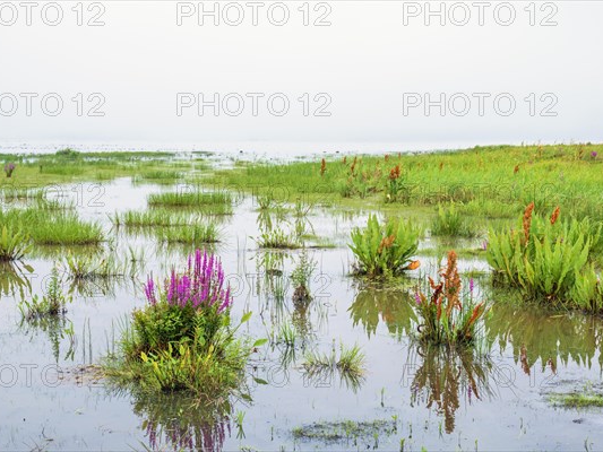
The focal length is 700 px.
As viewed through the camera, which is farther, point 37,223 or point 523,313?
point 37,223

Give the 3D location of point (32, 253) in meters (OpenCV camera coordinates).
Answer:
(-3.77, 0.39, 9.70)

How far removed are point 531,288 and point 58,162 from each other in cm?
2933

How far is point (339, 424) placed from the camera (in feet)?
13.1

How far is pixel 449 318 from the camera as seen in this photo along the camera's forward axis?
18.1 ft

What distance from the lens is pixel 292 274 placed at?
7418 millimetres

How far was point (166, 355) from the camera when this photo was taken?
4.61 m

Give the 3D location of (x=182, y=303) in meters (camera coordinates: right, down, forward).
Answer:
(-0.86, 0.56, 5.02)

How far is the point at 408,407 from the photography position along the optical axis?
4303mm

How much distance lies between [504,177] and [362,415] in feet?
45.2

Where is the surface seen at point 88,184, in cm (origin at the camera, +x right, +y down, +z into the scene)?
(-657, -128, 2145)

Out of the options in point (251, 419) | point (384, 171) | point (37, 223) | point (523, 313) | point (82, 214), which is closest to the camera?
point (251, 419)

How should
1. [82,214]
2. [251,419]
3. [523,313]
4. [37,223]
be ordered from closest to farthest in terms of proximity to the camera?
[251,419]
[523,313]
[37,223]
[82,214]

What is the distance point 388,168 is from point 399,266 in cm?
1289

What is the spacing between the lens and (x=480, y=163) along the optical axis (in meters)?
21.9

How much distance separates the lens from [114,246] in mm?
10189

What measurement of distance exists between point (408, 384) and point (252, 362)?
3.78 feet

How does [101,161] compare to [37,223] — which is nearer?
[37,223]

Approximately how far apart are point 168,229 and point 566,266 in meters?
6.51

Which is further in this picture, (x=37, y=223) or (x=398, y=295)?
(x=37, y=223)

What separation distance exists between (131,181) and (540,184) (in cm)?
1346

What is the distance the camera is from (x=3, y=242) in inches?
356

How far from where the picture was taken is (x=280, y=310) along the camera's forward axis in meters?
6.66
